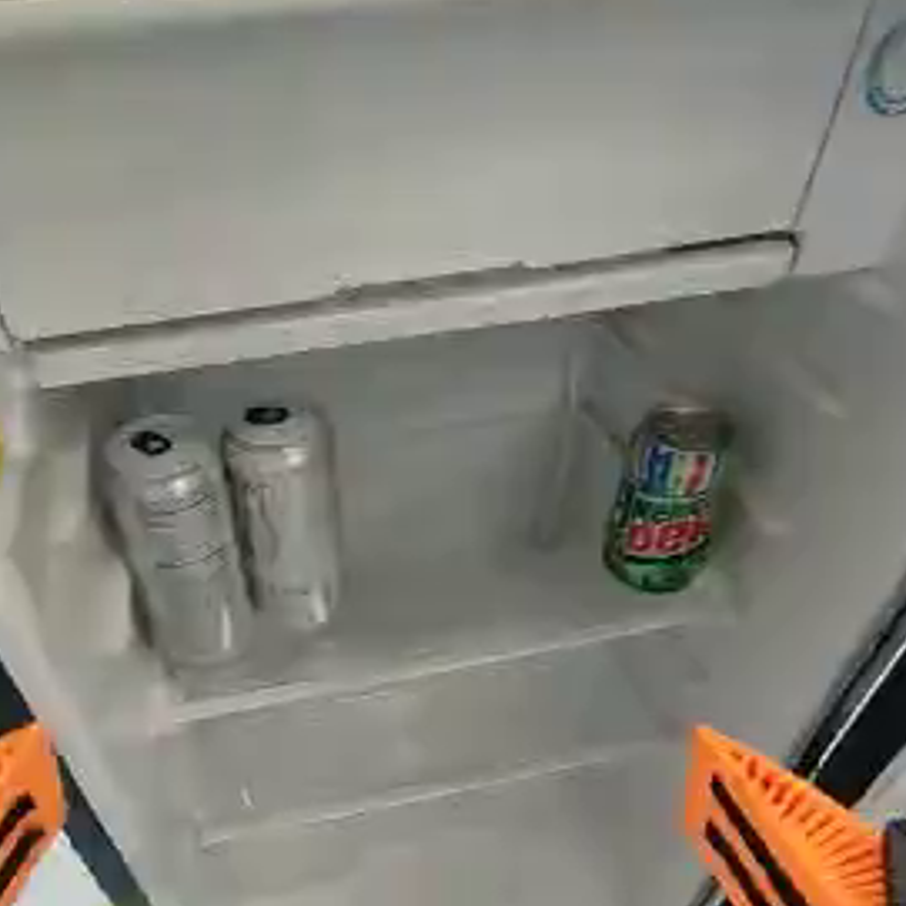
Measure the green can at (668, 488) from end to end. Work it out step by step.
Actual span ~ 12.6 cm
Endpoints: (648, 593), (685, 406)
Span in pixels = sqrt((685 - 648)**2 + (593 - 406)**2) = 191 px
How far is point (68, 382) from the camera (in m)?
0.324
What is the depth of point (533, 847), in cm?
79.0
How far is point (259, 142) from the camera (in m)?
0.267
